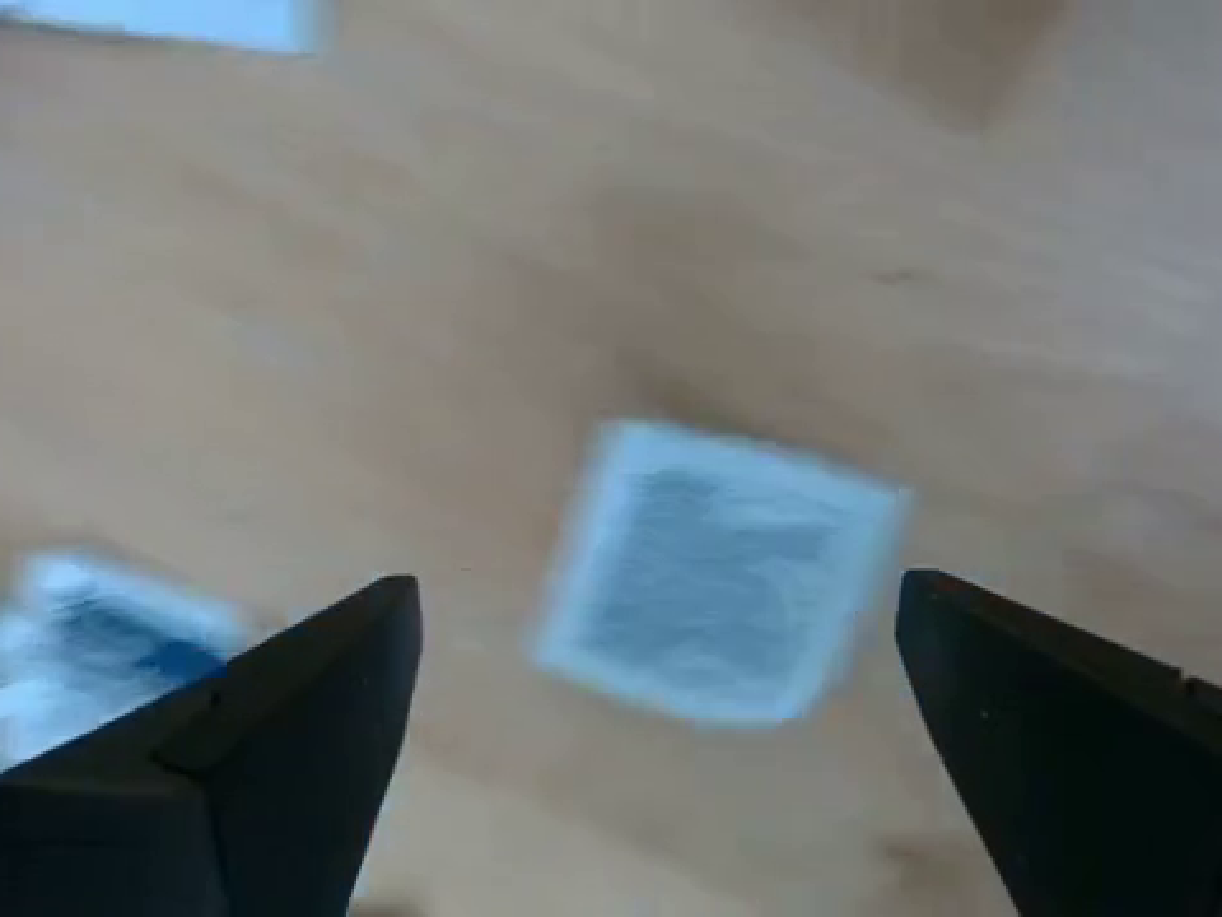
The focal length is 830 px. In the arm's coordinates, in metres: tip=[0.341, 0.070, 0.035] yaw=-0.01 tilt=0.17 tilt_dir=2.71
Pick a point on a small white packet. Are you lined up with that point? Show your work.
Small white packet: pixel (734, 536)
Spot straight below the gripper: (672, 503)
Gap right in the image ~ 0.011 m
Gap up in the image ~ -0.006 m
Image right, in the arm's axes = (cos(yaw), sin(yaw)) = (cos(-0.01), sin(-0.01)) = (1.000, -0.010)
Image up, in the arm's axes = (-sin(yaw), cos(yaw)) = (0.010, 1.000)
Move = gap right * image right + gap up * image up = 0.011 * (1.000, -0.010) + (-0.006) * (0.010, 1.000) = (0.011, -0.006) m
New position = tip + move = (0.341, 0.070) + (0.011, -0.006) = (0.352, 0.064) m
Distance to move = sqrt(0.011**2 + (-0.006)**2) = 0.013 m
Lined up (within 0.02 m)? 0.013 < 0.02, so yes
